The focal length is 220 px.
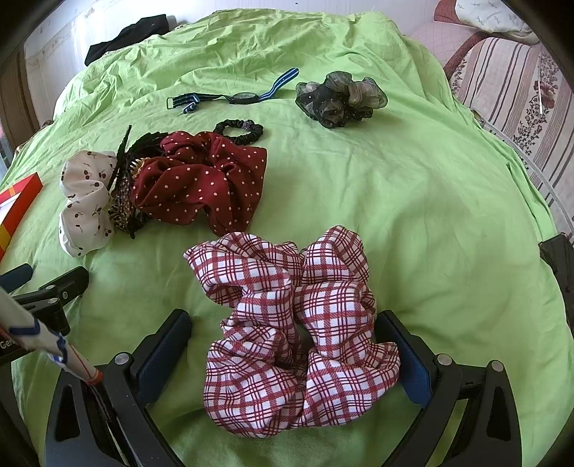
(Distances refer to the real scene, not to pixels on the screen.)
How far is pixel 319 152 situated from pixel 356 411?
7.17 inches

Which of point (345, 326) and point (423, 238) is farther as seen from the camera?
point (423, 238)

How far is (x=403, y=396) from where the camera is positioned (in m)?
0.069

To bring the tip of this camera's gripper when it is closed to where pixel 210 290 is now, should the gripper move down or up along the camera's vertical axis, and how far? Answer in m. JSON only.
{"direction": "up", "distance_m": 0.019}

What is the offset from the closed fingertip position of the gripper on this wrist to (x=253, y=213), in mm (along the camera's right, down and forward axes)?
(-20, -57, 5)

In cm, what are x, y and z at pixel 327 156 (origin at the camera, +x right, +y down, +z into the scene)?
(3.7, -7.6, 17.3)

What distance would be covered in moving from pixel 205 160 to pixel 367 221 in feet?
0.362

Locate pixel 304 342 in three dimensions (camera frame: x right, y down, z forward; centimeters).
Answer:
(0.8, 3.8, 8.1)

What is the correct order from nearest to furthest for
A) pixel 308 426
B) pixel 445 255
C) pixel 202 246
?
pixel 308 426, pixel 202 246, pixel 445 255

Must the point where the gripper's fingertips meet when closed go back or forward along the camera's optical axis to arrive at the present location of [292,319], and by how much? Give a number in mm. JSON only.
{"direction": "back", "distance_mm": 53}

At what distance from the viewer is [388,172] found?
6.31 inches

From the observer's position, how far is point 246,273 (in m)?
0.079

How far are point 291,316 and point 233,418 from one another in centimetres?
4.3

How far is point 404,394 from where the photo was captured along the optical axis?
7.0cm

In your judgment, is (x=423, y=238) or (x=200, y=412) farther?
(x=423, y=238)

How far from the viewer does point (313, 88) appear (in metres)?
0.199

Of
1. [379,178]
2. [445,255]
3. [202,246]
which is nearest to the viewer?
[202,246]

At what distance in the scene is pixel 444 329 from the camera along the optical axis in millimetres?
85

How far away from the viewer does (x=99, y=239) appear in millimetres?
110

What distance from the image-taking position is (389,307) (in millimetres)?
96

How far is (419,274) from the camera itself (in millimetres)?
105

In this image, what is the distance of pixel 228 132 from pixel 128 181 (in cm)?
13.3

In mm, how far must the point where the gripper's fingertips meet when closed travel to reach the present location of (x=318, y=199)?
72

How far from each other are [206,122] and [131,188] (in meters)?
0.163

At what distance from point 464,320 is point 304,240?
10.6 centimetres

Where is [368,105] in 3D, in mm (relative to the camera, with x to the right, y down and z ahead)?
(88, -146, 181)
